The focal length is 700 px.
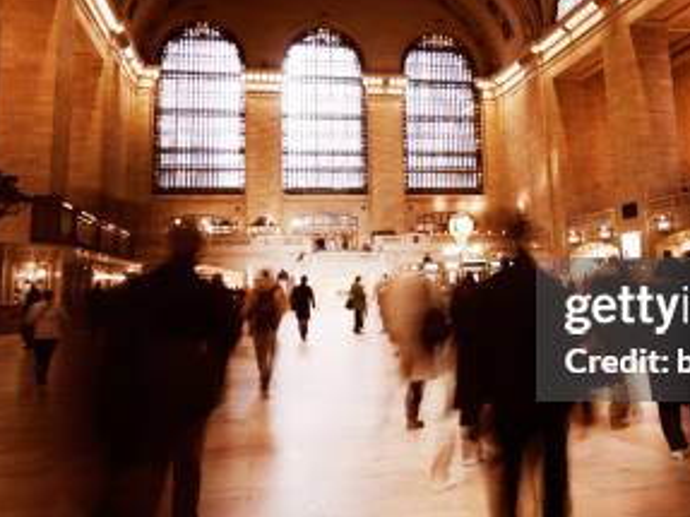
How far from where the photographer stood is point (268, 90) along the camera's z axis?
32.6 meters

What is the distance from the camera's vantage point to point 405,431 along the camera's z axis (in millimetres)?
5515

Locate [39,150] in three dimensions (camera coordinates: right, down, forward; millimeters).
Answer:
(-7638, -2823, 18181)

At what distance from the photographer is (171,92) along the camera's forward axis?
3267 cm

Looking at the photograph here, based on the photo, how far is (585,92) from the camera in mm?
27367

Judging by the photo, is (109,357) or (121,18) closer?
(109,357)

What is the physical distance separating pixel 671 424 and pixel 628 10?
1991 cm

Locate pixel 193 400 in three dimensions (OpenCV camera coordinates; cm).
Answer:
(-51, 47, 256)

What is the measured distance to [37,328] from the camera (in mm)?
8319

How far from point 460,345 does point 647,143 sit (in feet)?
65.7

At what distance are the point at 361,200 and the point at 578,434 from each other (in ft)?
93.7

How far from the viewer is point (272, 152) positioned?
32616mm

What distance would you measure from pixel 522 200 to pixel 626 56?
10.6 metres

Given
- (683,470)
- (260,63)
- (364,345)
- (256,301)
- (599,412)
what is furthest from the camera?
(260,63)

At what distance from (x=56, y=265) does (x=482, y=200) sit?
21.5 m

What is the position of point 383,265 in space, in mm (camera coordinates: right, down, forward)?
(1649, 181, 28878)

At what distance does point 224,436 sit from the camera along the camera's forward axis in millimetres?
5504

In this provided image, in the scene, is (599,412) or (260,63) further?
(260,63)

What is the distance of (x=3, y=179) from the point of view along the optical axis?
14226 mm

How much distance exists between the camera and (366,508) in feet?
12.0

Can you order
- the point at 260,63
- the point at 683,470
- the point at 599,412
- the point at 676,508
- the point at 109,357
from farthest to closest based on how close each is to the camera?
the point at 260,63 → the point at 599,412 → the point at 683,470 → the point at 676,508 → the point at 109,357

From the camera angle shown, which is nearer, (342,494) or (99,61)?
(342,494)

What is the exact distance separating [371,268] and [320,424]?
75.7 ft
